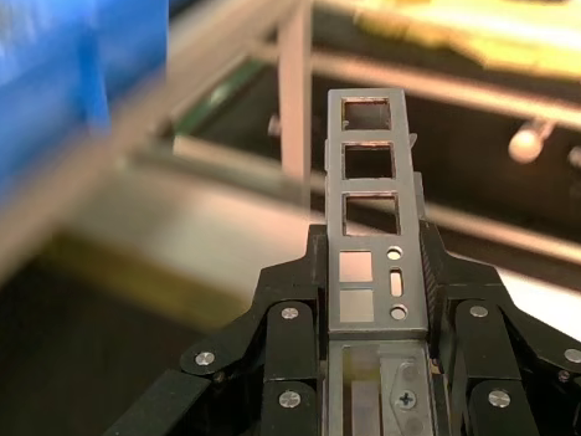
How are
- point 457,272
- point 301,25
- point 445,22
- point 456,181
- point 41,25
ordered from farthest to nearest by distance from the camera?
point 456,181
point 445,22
point 301,25
point 41,25
point 457,272

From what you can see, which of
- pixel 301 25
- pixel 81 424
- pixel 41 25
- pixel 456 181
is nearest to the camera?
pixel 41 25

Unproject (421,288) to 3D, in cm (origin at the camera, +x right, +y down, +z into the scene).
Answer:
(3.6, 1.9, 14.4)

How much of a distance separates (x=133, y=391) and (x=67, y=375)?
56 millimetres

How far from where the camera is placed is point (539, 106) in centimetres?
81.5

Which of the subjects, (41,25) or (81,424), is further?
(81,424)

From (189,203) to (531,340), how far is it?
51.2cm

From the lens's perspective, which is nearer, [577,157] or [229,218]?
[229,218]

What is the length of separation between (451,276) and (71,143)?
0.184 meters

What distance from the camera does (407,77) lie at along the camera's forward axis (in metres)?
0.875

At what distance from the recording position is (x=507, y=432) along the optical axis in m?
0.083

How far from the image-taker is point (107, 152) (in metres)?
0.299

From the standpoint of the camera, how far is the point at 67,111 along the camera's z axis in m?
0.233

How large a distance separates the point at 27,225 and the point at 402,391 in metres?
0.201

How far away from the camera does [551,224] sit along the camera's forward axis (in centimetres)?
112.5

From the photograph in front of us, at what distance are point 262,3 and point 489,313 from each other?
0.418m

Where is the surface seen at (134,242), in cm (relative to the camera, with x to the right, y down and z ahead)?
(-14.9, 2.5, 53.8)

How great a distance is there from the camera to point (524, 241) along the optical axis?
1036mm

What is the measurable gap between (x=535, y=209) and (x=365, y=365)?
1.151 metres

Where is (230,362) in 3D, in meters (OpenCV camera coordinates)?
(-0.012, 0.029, 0.107)

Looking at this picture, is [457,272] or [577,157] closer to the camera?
[457,272]

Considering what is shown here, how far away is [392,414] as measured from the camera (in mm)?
126

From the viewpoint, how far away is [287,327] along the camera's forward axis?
4.56 inches
